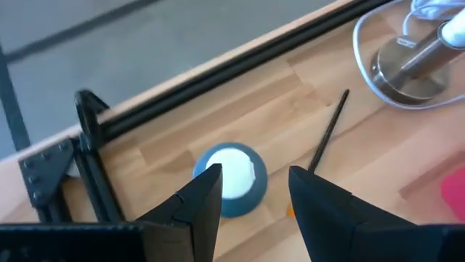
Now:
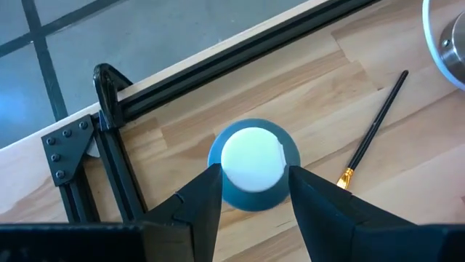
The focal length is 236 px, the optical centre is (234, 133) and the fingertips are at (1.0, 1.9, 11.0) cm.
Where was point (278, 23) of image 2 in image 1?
[245, 51]
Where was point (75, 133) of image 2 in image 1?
[54, 155]
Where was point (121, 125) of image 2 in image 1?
[101, 145]
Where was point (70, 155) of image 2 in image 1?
[49, 176]
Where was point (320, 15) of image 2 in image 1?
[278, 45]
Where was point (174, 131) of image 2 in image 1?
[152, 149]
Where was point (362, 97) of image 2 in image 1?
[315, 112]
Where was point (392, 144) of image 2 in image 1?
[342, 150]
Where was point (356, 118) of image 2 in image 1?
[311, 129]
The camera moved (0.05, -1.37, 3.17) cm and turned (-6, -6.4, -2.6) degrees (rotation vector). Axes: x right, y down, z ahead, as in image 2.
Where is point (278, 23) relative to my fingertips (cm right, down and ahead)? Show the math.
Same point in image 1: (245, 51)
Lens distortion: small
Without the rotation = (245, 51) rotated by (6, 6.4, 2.6) degrees = (277, 22)
Shift in x = 277 − 278 = -1 px, too small to triangulate
Estimated depth ≈ 27.3 cm
Right of the camera = (x − centre x) × depth / focal length = (278 − 234) × 27.3 / 236 = 5.1 cm
Down from the camera = (y − centre y) × depth / focal length = (23 − 133) × 27.3 / 236 = -12.7 cm
From the fingertips = (right, down, depth) − fingertips = (5.1, -12.7, 27.3) − (1.0, 1.9, 11.0) = (4.1, -14.6, 16.3) cm
Is that point where the fingertips would close? no
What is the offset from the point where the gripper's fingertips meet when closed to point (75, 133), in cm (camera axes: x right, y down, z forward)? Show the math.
Same point in image 1: (54, 155)
Lens distortion: small
Without the rotation = (54, 155) rotated by (6, 6.4, 2.6) degrees = (93, 123)
Shift in x = 93 − 75 = 18 px
Pixels from centre = 93 − 234 = -141 px
Depth = (focal length × move right − pixels from centre × move ahead) / shift = (236 × 0.05 − (-141) × 3.17) / 18 = (11.8 − (-446.97)) / 18 = 458.77 / 18 = 25.5 cm
Right of the camera ≈ -17.4 cm
Down from the camera ≈ 0.0 cm
From the fingertips = (right, down, depth) − fingertips = (-17.4, 0.0, 25.5) − (1.0, 1.9, 11.0) = (-18.4, -1.9, 14.5) cm
Is that point where the fingertips would close? no
